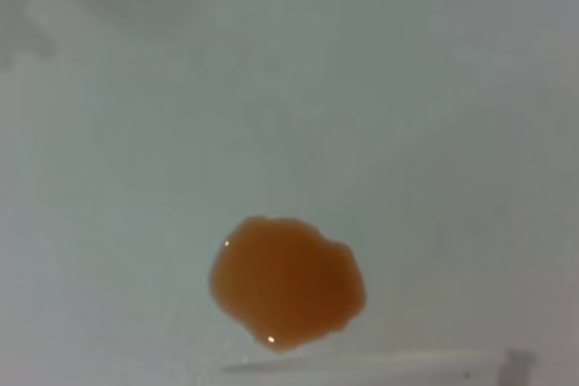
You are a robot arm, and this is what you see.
Where would the blotch be in the camera's coordinate system (x right, y up, z forward)? Give x, y, z in cm. (0.8, -3.0, 26.3)
